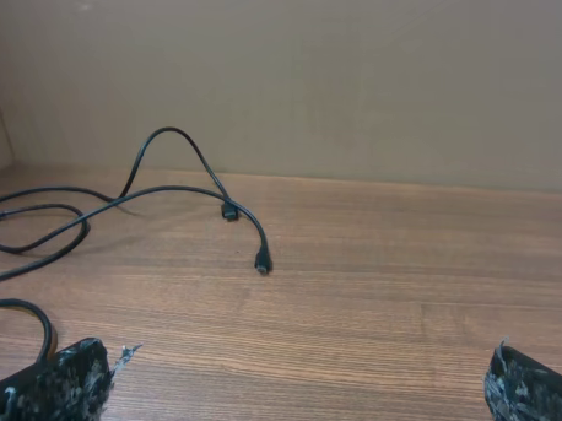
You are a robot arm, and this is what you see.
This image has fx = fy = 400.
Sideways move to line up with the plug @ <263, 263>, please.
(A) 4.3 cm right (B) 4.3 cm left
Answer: (B) 4.3 cm left
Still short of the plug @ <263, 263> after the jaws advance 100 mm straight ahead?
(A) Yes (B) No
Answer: (A) Yes
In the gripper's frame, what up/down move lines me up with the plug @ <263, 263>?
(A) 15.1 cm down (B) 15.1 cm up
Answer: (A) 15.1 cm down
